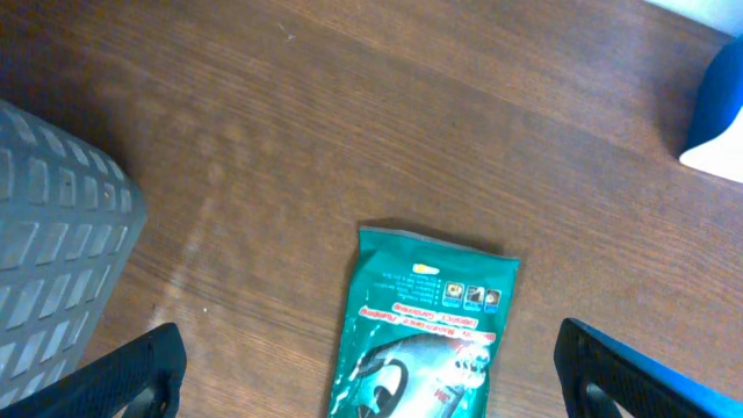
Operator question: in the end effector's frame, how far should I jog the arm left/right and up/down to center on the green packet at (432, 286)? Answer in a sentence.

It's 50 millimeters to the right and 123 millimeters down.

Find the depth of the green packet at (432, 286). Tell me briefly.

313 millimeters or so.

